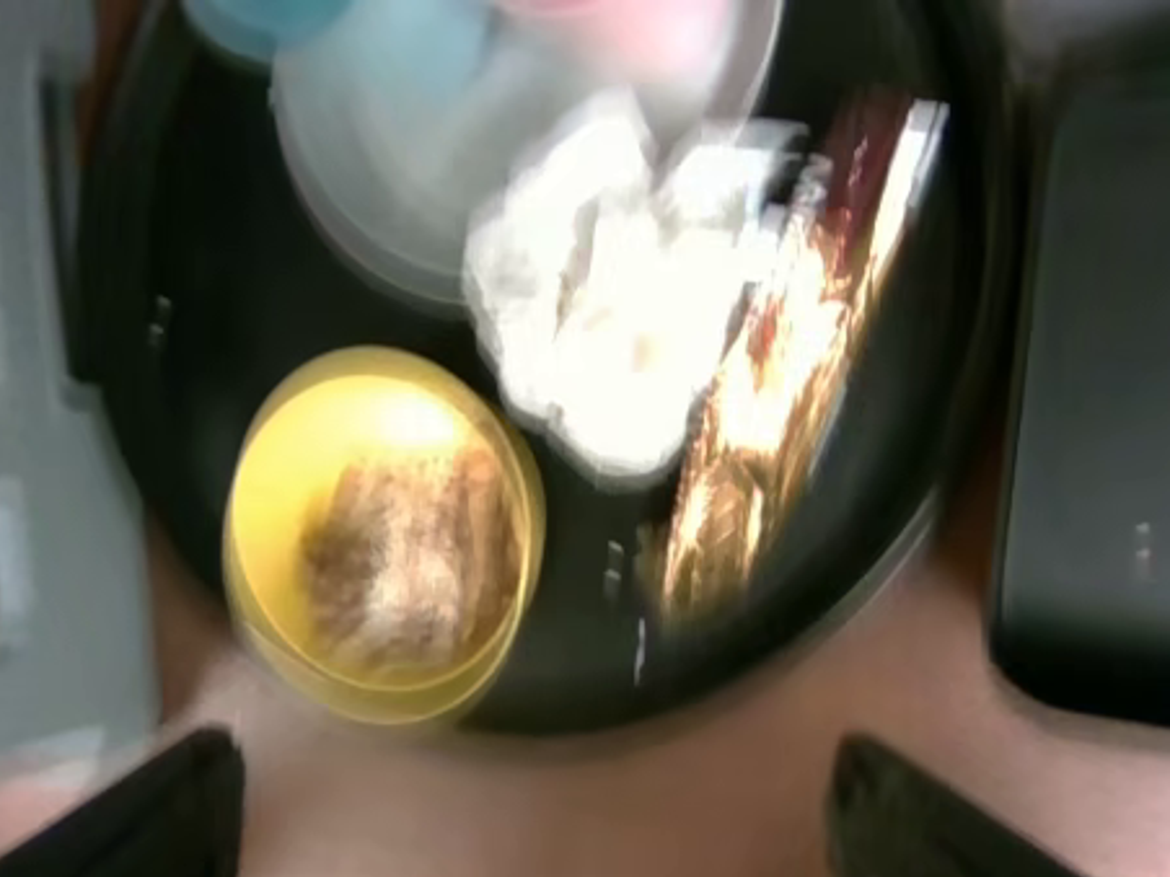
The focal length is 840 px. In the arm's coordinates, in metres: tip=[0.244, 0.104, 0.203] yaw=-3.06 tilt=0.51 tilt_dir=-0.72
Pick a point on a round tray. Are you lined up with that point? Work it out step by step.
Round tray: pixel (221, 296)
Where the gripper would land: (749, 533)
Error right in the picture ≈ -0.232 m
Error up in the picture ≈ 0.090 m
Picture right, in the arm's axes = (cos(yaw), sin(yaw)) = (cos(-3.06), sin(-3.06)) = (-0.997, -0.082)
Picture up, in the arm's axes = (-sin(yaw), cos(yaw)) = (0.082, -0.997)
Move = error right × picture right + error up × picture up = -0.232 × (-0.997, -0.082) + 0.090 × (0.082, -0.997) = (0.239, -0.071) m
Goal = tip + move = (0.244, 0.104) + (0.239, -0.071) = (0.483, 0.033) m
Distance to move = √(0.239² + (-0.071)²) = 0.249 m
Lined up (within 0.02 m)? 0.249 ≥ 0.02, so no
